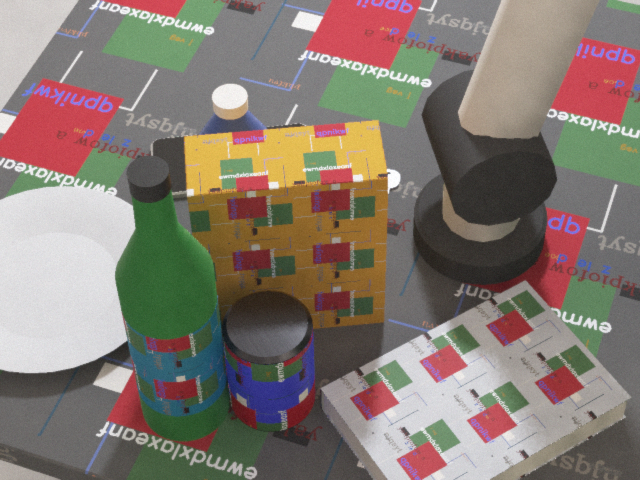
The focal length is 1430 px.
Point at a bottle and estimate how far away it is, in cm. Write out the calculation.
Position in the image: (170, 313)
Opposite edges: (120, 304), (216, 292)
Apparent span = sqrt((216 - 120)^2 + (304 - 292)^2) = 97 px
Real span: about 7.4 cm
Distance from the camera = focal length * real span / apparent span = 1430 * 7.4 / 97 = 109.1 cm
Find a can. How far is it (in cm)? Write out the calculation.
Position in the image: (269, 360)
Opposite edges: (226, 363), (313, 358)
Apparent span = sqrt((313 - 226)^2 + (363 - 358)^2) = 87 px
Real span: about 7.2 cm
Distance from the camera = focal length * real span / apparent span = 1430 * 7.2 / 87 = 118.3 cm
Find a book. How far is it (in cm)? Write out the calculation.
Position in the image: (476, 396)
Opposite edges: (362, 464), (584, 347)
Apparent span = sqrt((584 - 362)^2 + (464 - 347)^2) = 251 px
Real span: about 21.8 cm
Distance from the camera = focal length * real span / apparent span = 1430 * 21.8 / 251 = 124.2 cm
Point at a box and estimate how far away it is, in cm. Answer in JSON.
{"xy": [294, 216], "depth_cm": 116.3}
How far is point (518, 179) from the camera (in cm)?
122.0
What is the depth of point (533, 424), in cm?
118.3
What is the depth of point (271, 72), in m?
1.50
